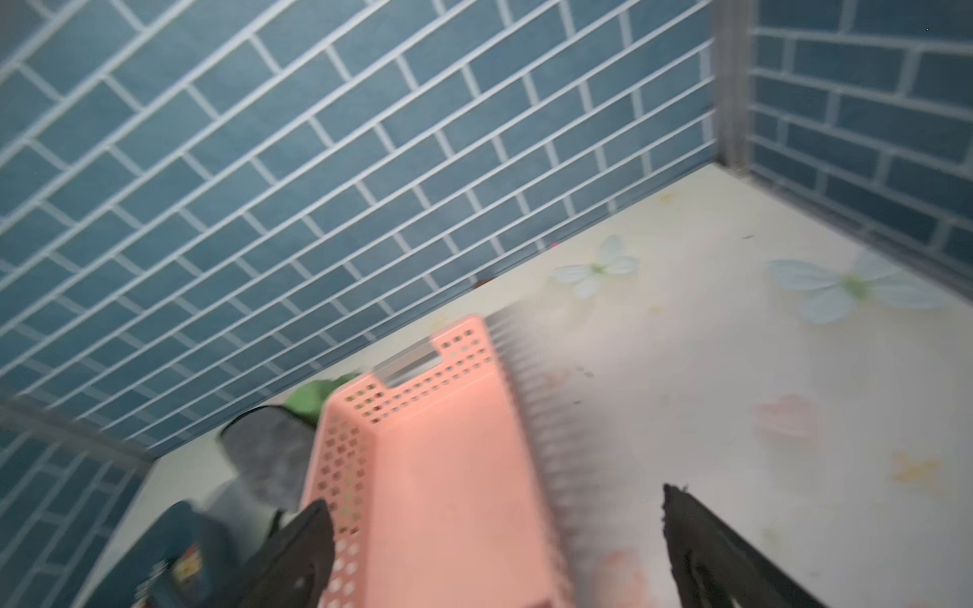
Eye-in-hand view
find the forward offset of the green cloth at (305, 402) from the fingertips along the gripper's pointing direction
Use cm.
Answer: 27.8cm ahead.
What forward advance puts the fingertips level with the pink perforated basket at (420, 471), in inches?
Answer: About 8.2in, forward only.
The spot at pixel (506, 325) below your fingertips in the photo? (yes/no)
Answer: No.
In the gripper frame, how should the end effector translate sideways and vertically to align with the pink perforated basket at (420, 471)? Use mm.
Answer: The gripper should go 82mm to the left and 232mm down.
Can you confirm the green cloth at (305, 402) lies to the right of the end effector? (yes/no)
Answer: no
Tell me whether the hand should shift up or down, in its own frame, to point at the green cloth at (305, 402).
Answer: In the gripper's own frame, pointing straight at the green cloth at (305, 402) requires the gripper to move down.
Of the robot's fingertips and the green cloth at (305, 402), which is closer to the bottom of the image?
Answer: The robot's fingertips are nearer the bottom of the image than the green cloth at (305, 402).
